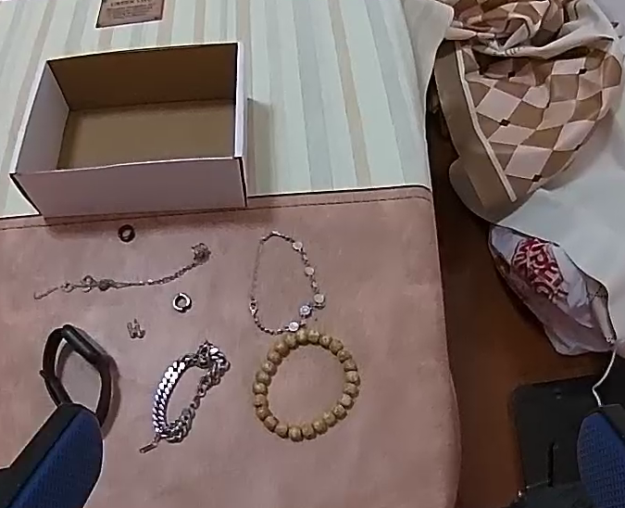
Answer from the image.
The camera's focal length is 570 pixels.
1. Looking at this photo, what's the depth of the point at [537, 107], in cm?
82.0 centimetres
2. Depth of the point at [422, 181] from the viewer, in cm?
47.2 centimetres
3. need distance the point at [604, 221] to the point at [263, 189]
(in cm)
54.1 centimetres
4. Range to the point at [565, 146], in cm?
77.0 centimetres
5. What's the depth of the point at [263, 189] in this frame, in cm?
46.4 centimetres
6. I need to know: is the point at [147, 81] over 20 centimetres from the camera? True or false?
true
